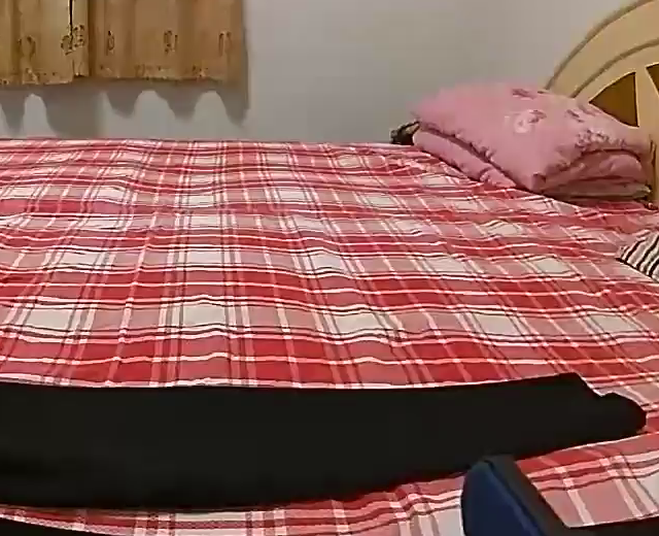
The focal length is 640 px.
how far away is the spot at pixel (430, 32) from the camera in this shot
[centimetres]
about 230.8 cm
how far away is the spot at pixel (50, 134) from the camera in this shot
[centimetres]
about 219.7 cm
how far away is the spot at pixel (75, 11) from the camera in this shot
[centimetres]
about 196.8 cm
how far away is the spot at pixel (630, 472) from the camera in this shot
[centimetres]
about 40.0 cm
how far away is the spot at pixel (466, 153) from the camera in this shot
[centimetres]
about 140.1 cm
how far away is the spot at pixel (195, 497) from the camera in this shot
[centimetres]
about 36.7 cm
